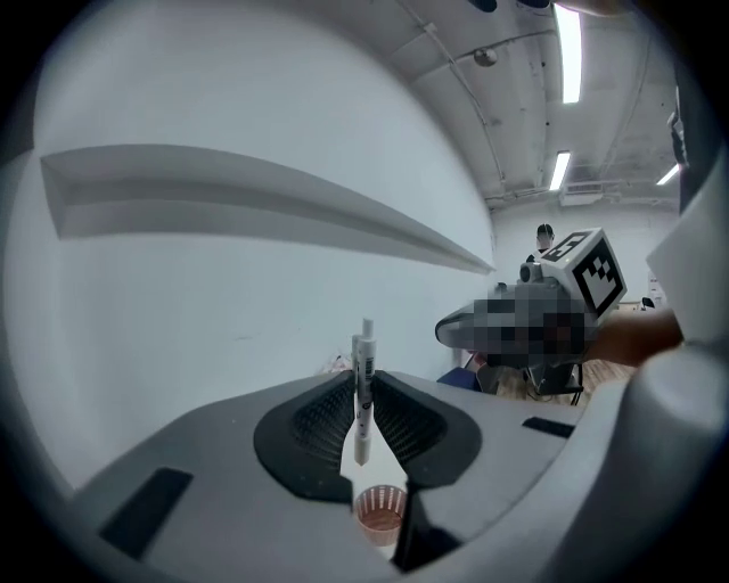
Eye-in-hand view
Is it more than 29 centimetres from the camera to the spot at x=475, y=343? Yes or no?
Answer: no
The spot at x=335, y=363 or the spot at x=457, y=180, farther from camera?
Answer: spot at x=457, y=180
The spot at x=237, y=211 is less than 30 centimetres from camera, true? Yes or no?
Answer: no
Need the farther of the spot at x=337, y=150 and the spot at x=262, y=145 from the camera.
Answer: spot at x=337, y=150
